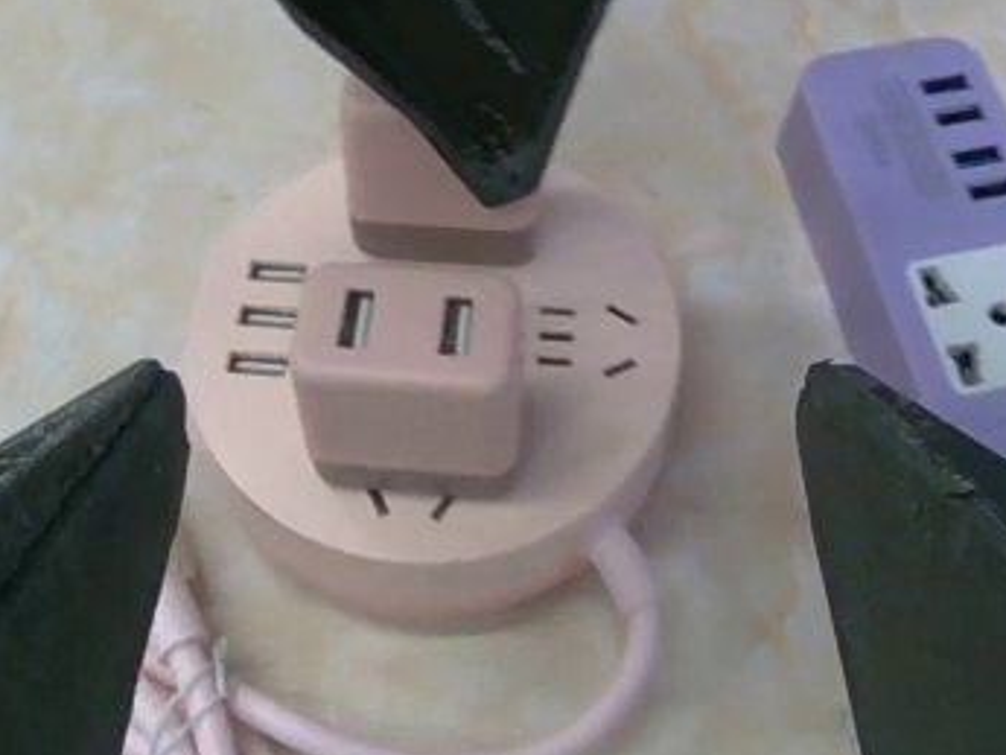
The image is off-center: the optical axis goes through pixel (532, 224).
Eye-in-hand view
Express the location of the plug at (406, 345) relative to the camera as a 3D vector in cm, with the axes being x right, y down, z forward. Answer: (-2.2, 2.1, 22.3)
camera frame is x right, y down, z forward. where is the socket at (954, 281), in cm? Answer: (9.7, 1.3, 28.9)
